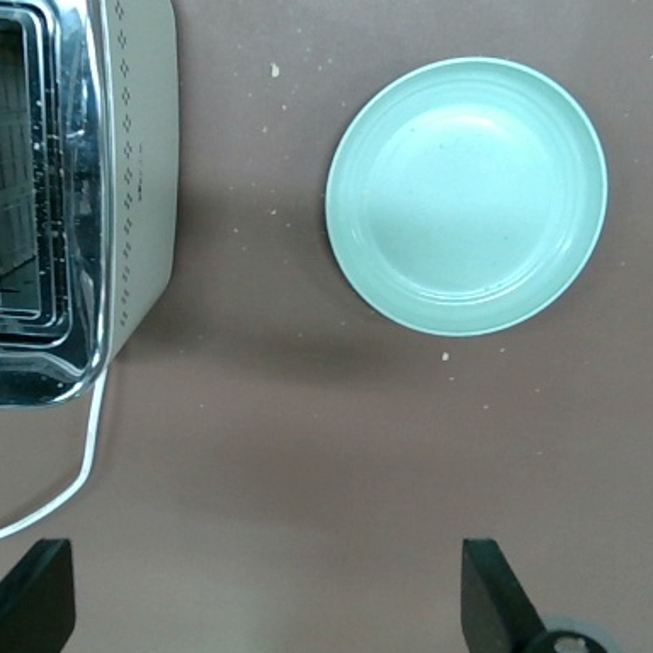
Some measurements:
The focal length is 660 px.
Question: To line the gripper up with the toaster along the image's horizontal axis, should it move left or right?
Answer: left

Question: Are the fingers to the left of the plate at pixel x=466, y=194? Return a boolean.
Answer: true

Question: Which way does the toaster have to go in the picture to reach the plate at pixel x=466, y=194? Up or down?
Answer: down

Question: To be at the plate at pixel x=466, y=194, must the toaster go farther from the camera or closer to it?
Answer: farther

